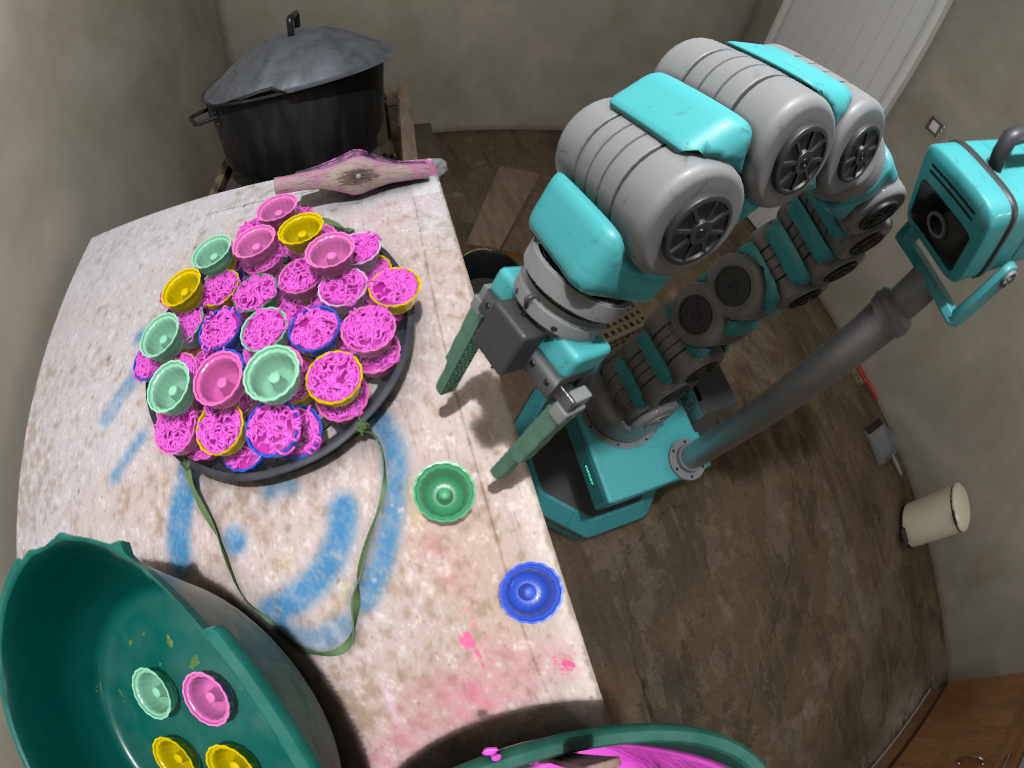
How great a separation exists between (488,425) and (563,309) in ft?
0.768

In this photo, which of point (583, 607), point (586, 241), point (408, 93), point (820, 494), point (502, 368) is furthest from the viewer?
point (820, 494)

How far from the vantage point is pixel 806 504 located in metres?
1.239

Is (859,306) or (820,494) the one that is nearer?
(820,494)

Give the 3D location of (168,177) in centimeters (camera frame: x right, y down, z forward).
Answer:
(-116.3, -69.9, 85.3)

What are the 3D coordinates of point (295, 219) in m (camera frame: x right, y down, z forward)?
(-0.268, -0.204, 0.412)

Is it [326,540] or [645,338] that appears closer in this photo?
[326,540]

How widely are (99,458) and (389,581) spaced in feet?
1.435

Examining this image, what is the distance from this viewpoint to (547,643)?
1.066 feet

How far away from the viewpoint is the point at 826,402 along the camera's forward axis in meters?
1.500

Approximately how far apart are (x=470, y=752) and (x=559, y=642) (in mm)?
147

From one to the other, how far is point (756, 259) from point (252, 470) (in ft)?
2.088

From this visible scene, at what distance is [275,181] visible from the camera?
0.460 meters

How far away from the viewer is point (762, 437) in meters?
1.352

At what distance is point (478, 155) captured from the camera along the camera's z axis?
193.9 centimetres

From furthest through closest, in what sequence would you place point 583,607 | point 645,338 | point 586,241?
1. point 583,607
2. point 645,338
3. point 586,241

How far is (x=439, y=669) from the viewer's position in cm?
30.0

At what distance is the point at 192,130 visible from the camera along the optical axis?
964 mm

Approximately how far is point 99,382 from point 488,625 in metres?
0.627

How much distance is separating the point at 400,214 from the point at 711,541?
128.5 centimetres

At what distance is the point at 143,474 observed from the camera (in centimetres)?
32.3

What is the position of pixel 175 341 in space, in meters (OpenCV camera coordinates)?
(-0.363, -0.046, 0.318)

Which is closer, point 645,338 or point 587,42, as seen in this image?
point 645,338
